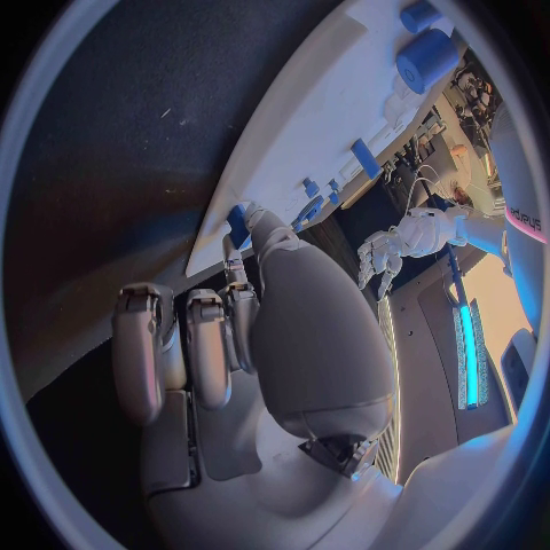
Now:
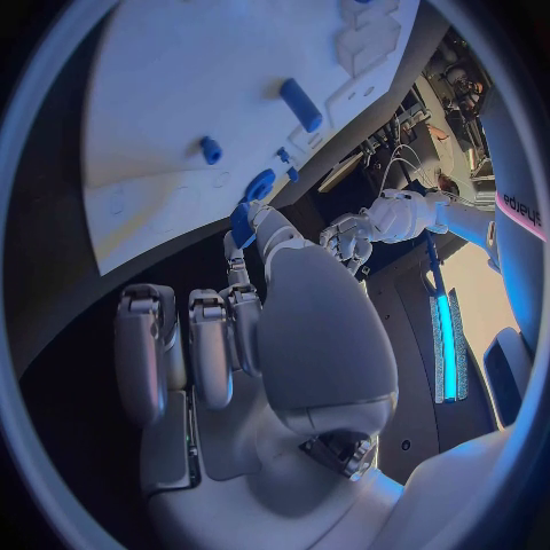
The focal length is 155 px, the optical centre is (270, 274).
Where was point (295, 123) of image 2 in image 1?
[347, 161]
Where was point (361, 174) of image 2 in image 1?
[383, 190]
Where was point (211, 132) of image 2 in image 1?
[311, 174]
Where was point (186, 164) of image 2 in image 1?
[289, 194]
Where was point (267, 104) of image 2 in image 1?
[342, 155]
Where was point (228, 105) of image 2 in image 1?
[326, 158]
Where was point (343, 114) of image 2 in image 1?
[378, 148]
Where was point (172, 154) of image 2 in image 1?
[288, 186]
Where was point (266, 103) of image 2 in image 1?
[342, 154]
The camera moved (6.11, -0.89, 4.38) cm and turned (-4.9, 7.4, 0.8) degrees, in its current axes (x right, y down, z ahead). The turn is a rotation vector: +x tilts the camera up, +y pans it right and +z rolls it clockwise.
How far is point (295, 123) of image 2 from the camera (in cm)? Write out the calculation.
In image 1: (347, 161)
Lens distortion: too large to triangulate
Estimated depth ≈ 15.8 cm
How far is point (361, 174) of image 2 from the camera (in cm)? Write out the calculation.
In image 1: (383, 190)
Lens distortion: too large to triangulate
Estimated depth ≈ 201.7 cm
